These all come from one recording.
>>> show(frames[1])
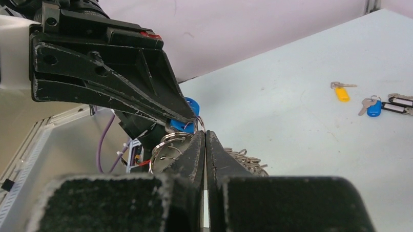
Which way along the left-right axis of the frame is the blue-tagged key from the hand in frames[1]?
right
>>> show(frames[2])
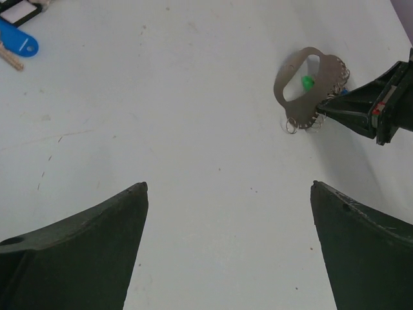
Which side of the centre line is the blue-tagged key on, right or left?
left
